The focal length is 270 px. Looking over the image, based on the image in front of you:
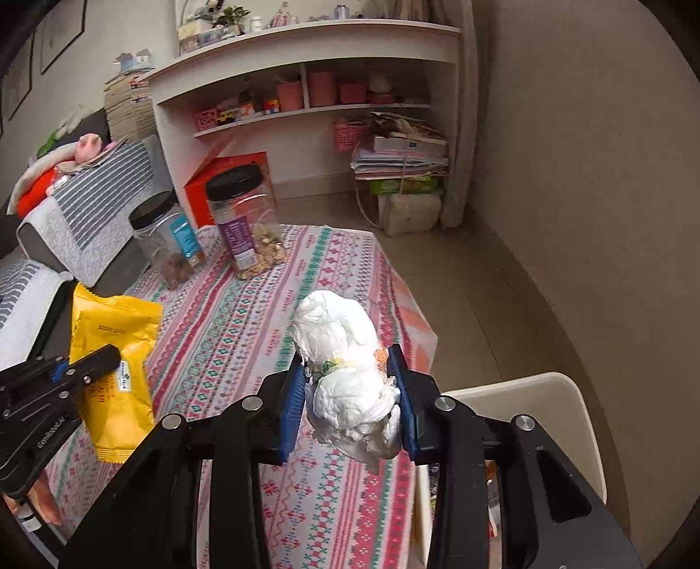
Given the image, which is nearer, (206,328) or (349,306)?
(349,306)

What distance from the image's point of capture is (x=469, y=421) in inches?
2.60

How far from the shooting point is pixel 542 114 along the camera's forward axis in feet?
1.481

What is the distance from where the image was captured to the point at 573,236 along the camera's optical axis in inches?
17.92

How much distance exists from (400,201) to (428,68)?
1.913 ft

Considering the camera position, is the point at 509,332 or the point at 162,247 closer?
the point at 162,247

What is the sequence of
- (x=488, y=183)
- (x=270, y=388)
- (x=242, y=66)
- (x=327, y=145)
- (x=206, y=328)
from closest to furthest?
1. (x=270, y=388)
2. (x=206, y=328)
3. (x=242, y=66)
4. (x=488, y=183)
5. (x=327, y=145)

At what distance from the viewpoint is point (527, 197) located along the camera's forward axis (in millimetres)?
611

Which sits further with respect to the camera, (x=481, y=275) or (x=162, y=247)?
(x=481, y=275)

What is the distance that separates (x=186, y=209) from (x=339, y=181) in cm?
70.7

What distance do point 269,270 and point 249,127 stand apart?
3.086 feet

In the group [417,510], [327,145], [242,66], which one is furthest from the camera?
[327,145]

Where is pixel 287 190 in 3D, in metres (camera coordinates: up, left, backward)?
(0.457, 0.302, -1.245)

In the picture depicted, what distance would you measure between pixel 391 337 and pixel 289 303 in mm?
151

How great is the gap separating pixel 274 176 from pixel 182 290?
0.941 metres

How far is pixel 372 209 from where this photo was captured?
3.307 ft

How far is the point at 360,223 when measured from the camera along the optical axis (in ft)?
3.410

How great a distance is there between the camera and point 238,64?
544mm

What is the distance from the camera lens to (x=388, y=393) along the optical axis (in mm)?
85

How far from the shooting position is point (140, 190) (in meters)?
0.782

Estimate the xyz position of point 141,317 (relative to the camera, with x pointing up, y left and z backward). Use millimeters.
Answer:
(-24, 153, -155)

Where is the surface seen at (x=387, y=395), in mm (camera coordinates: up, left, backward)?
(-37, -12, -84)

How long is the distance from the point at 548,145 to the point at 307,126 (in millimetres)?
965
